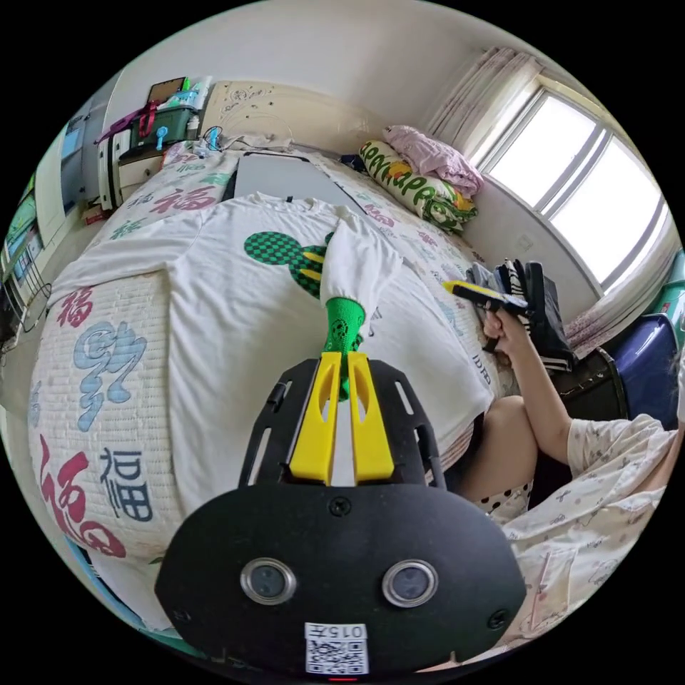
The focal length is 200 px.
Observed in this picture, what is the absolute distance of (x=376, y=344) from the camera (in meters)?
0.381

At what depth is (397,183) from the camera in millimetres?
1176

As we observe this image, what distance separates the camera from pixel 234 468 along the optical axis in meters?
0.201

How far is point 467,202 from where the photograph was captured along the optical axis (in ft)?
3.945

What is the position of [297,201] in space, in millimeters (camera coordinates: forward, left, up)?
(584, 174, 519)

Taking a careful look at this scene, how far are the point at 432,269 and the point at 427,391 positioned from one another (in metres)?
0.571

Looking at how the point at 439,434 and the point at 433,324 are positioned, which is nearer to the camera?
the point at 439,434

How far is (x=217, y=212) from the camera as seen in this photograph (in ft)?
1.417

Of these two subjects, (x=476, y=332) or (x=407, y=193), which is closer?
(x=476, y=332)

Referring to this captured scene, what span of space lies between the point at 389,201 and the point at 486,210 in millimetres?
904

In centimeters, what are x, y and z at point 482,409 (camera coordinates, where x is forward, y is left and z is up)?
(42.2, -34.3, -15.3)

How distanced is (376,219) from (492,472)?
1.011m

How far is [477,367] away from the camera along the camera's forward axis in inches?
20.12

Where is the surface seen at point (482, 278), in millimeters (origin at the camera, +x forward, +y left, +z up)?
(734, -602, 310)

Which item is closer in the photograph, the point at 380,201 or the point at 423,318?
the point at 423,318

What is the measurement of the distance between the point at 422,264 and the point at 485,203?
4.400ft

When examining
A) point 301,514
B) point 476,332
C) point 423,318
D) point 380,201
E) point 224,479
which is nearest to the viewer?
point 301,514

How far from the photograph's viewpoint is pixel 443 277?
742 millimetres

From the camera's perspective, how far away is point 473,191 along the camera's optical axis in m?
1.133

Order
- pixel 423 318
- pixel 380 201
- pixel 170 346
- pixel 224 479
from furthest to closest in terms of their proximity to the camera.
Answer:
pixel 380 201 > pixel 423 318 > pixel 170 346 > pixel 224 479

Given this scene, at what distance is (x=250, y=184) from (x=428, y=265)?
2.610ft

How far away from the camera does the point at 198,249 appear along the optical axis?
13.57 inches

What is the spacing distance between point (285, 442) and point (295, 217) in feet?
2.087
